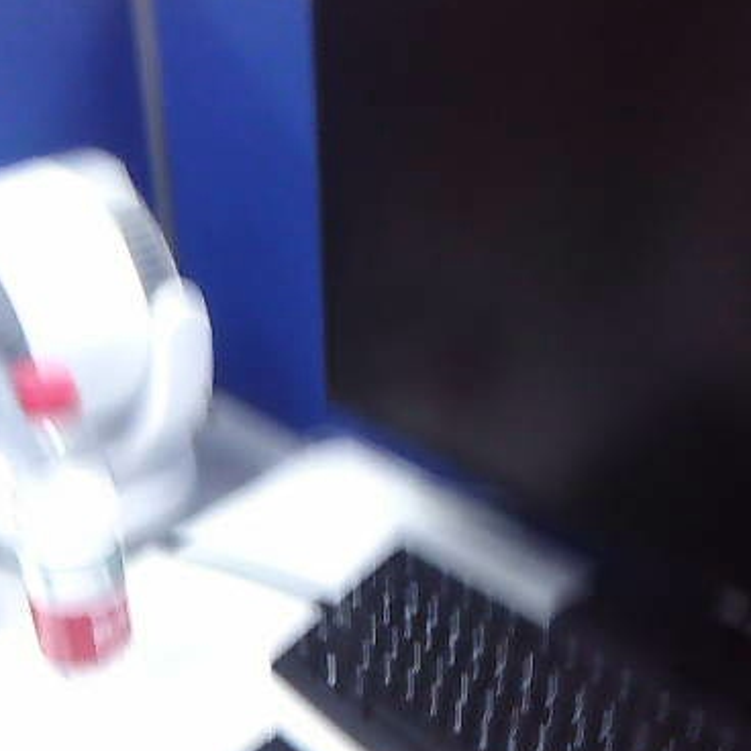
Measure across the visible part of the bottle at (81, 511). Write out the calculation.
Actual size: about 5.7 cm
Opposite edges: (17, 518), (117, 508)
Size in pixels = sqrt((117 - 17)^2 + (518 - 508)^2) = 100 px
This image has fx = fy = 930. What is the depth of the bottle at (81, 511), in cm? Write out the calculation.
Distance from the camera = focal length * actual size / size in pixels = 930 * 5.7 / 100 = 53.0 cm
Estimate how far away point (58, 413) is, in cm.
51.4
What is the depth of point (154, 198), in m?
0.886
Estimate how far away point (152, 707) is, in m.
0.616
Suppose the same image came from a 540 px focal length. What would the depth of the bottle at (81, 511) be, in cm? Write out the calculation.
Distance from the camera = focal length * actual size / size in pixels = 540 * 5.7 / 100 = 30.8 cm
